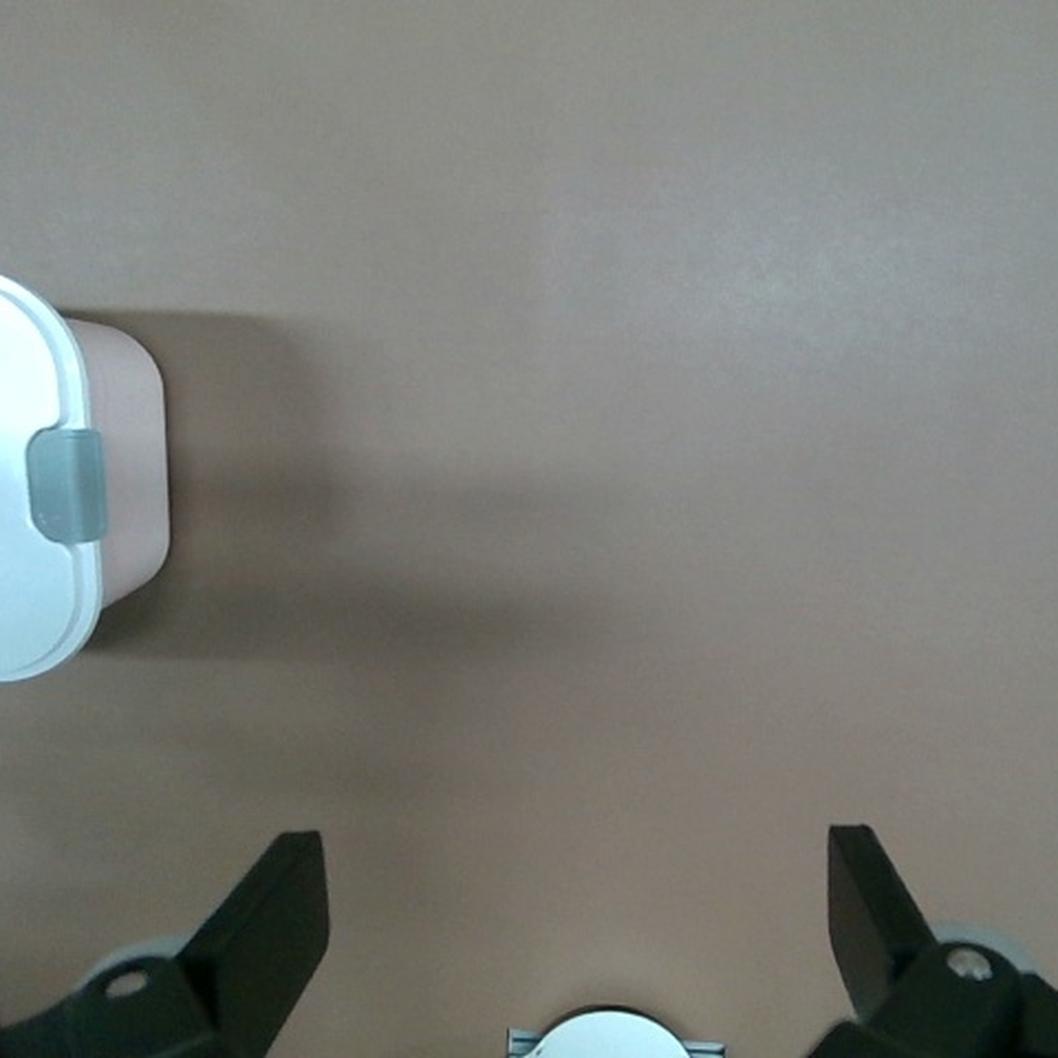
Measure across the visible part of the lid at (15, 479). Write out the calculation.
True size ≈ 22.7 cm
Edge pixels: (15, 285), (15, 677)
Size in the image = 677 − 285 = 392 px
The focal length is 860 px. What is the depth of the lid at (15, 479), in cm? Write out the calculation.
Depth = focal length × true size / size in the image = 860 × 22.7 / 392 = 49.8 cm
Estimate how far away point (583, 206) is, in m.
0.592
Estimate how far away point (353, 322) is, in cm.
61.1
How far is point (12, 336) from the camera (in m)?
0.461
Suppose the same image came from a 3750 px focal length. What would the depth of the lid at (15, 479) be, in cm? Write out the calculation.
Depth = focal length × true size / size in the image = 3750 × 22.7 / 392 = 217.2 cm
